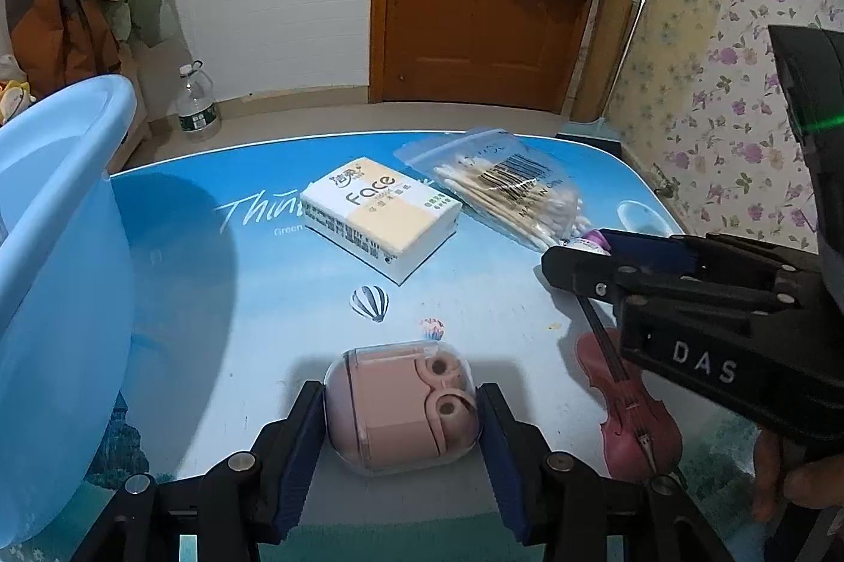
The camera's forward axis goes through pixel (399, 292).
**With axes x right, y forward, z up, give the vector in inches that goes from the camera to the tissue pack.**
(-0.3, 6.2, 1.4)

